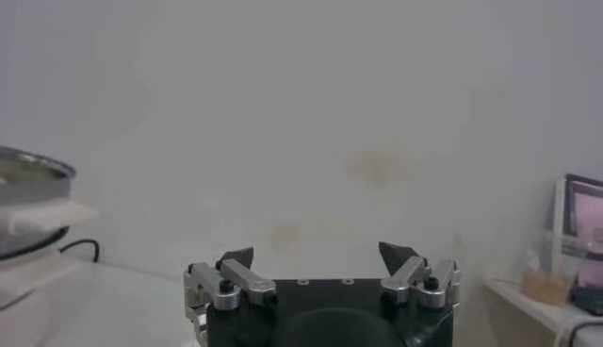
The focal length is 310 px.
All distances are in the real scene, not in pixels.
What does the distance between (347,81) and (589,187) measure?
0.539m

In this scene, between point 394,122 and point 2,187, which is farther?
point 394,122

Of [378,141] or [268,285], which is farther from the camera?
[378,141]

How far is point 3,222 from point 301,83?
481mm

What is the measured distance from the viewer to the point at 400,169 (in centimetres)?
62.2

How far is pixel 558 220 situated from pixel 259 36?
2.265 ft

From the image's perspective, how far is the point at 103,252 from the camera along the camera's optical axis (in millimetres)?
632

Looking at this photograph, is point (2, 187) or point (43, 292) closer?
point (2, 187)

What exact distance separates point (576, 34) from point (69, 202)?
896mm

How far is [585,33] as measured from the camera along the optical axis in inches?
23.89

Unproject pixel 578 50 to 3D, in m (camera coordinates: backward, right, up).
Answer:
(-0.609, 0.545, 0.254)

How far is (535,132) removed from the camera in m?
0.619

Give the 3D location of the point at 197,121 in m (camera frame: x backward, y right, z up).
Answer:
(-0.616, -0.211, 0.115)

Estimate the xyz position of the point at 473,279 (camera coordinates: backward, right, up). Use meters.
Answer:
(-0.644, 0.354, -0.209)

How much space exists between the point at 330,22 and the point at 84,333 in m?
0.649

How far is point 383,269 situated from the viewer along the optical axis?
2.114ft

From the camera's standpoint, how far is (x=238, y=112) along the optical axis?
2.010 ft

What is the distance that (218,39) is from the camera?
612 millimetres

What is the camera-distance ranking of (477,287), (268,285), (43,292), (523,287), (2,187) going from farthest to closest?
(477,287), (523,287), (43,292), (2,187), (268,285)

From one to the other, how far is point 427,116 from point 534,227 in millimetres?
323

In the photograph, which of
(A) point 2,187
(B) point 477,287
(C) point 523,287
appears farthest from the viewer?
(B) point 477,287

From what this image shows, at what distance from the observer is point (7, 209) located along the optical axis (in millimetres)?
279

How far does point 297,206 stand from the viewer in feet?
2.065
